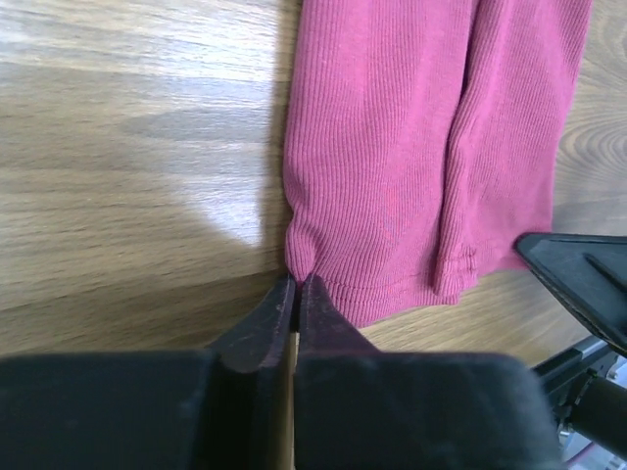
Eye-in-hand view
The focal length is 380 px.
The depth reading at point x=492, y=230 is 0.204 metres.
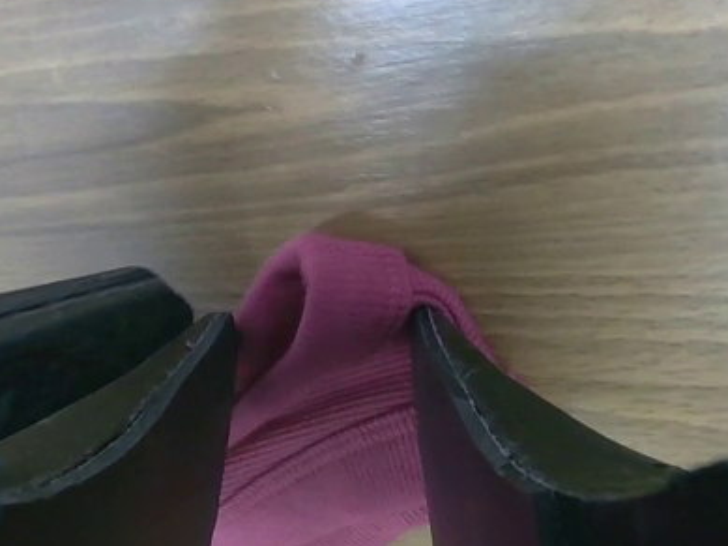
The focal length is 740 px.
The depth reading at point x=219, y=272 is 0.164 metres.
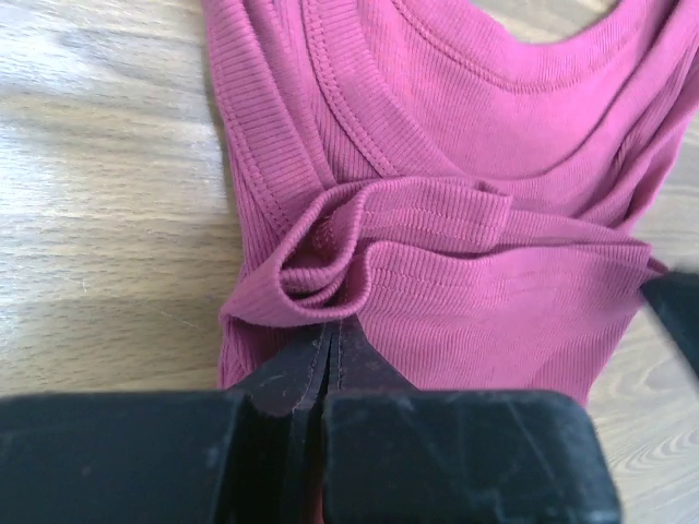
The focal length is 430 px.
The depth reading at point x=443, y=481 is 0.030 metres.
